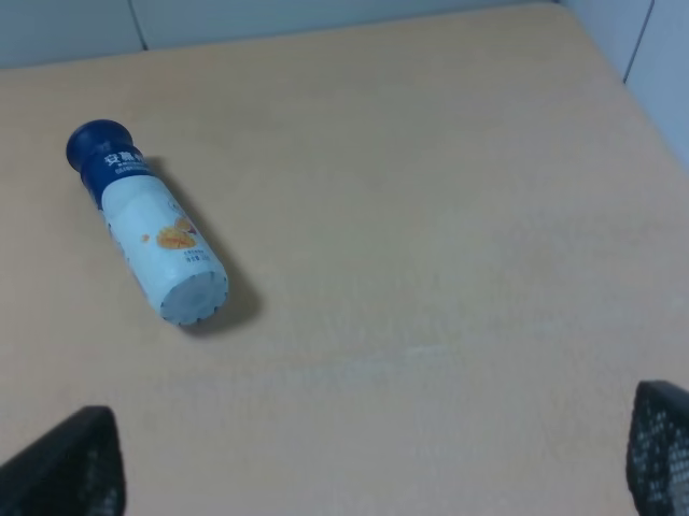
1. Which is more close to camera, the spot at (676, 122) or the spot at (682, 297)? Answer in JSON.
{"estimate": "spot at (682, 297)"}
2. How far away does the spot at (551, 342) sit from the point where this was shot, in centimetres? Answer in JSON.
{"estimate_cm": 41.9}
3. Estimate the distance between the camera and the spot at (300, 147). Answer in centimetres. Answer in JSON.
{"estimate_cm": 55.0}
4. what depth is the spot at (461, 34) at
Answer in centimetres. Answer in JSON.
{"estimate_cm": 65.3}
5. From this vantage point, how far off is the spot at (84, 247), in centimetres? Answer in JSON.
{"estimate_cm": 48.1}
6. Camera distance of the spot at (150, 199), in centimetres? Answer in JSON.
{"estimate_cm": 43.8}
